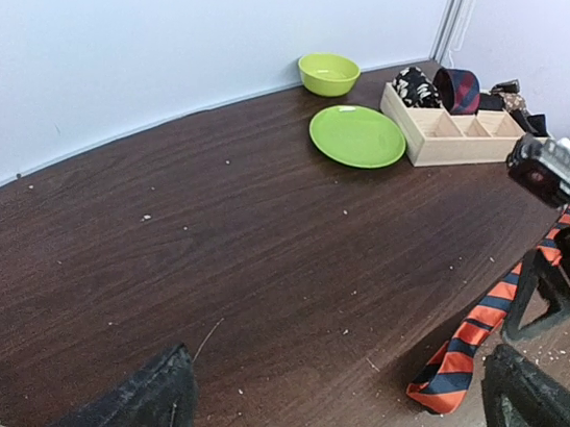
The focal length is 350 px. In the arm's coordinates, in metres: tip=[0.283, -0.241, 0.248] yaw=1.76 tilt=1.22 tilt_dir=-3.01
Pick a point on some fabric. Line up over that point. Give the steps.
Fabric: pixel (439, 387)
Going straight down, the gripper lands: below the picture
Offset right in the picture ≈ 0.116 m
Offset up in the picture ≈ 0.036 m
Picture right, in the arm's axes = (cos(yaw), sin(yaw)) = (cos(1.76), sin(1.76)) = (-0.188, 0.982)
Picture up, in the arm's axes = (-sin(yaw), cos(yaw)) = (-0.982, -0.188)
Move = offset right × picture right + offset up × picture up = 0.116 × (-0.188, 0.982) + 0.036 × (-0.982, -0.188) = (-0.057, 0.107) m
Goal = tip + move = (0.283, -0.241) + (-0.057, 0.107) = (0.226, -0.134) m
Length of the move = √((-0.057)² + 0.107²) = 0.121 m
Lined up to begin with (within 0.02 m)? 0.121 ≥ 0.02, so no
